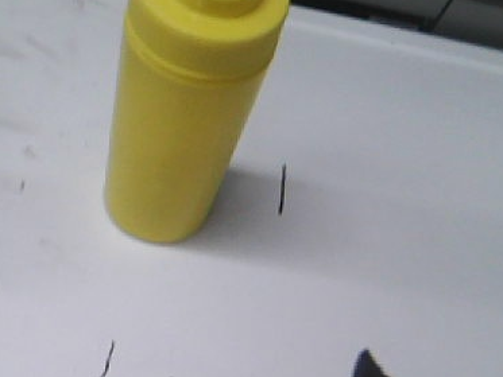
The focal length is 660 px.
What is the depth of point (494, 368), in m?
0.377
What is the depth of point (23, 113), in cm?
41.1
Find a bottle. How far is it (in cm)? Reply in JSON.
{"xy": [208, 0], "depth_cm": 23.4}
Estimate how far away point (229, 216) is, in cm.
39.9
